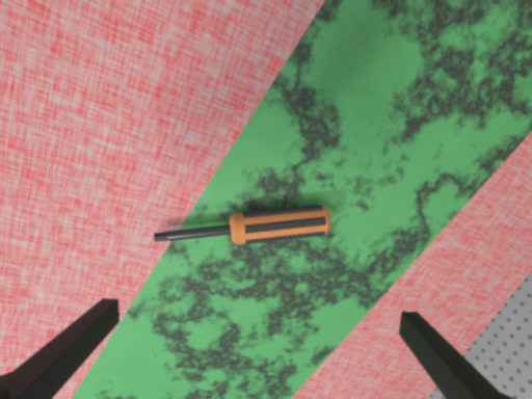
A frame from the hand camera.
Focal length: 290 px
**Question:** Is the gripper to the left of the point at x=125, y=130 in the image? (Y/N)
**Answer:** N

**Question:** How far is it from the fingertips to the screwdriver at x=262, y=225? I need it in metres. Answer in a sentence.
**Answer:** The distance separating the screwdriver at x=262, y=225 from the fingertips is 0.100 m.

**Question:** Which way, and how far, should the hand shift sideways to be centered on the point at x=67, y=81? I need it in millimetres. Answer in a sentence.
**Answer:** The TCP must translate sideways to align with the point at x=67, y=81, by 119 mm left.

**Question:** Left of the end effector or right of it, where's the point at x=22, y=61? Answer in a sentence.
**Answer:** The side of the gripper that the point at x=22, y=61 is on is the left.

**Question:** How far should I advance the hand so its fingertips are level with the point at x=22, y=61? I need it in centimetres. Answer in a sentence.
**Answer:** The forward distance from the fingertips along the approach axis to the point at x=22, y=61 is 7.5 cm.

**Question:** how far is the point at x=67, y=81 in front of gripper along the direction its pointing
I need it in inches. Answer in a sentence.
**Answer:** To be level with the point at x=67, y=81, the gripper must still advance 3.2 in.

